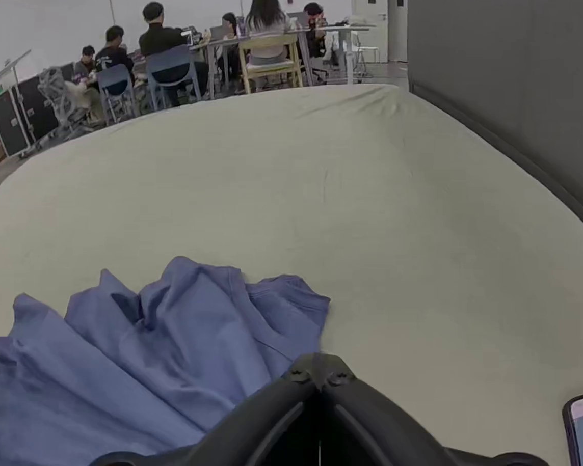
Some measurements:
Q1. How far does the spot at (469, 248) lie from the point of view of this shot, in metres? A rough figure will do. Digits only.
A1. 0.33

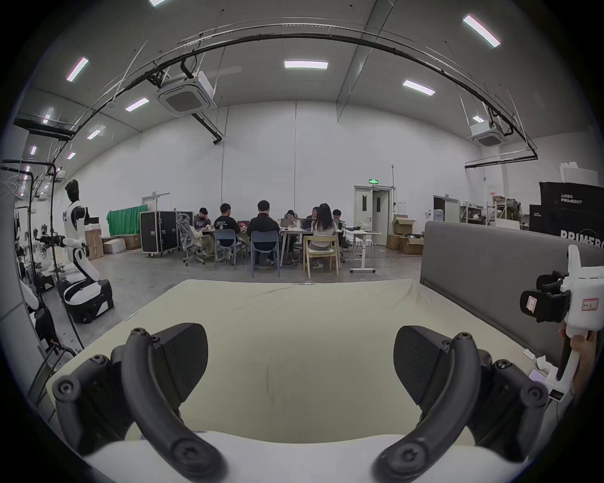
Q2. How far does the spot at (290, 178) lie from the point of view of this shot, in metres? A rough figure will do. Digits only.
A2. 5.75

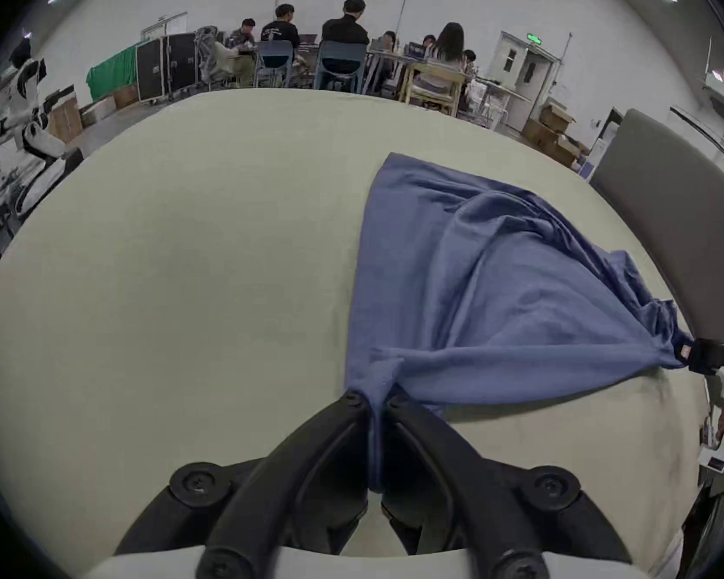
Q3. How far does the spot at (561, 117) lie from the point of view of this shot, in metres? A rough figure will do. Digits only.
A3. 3.26

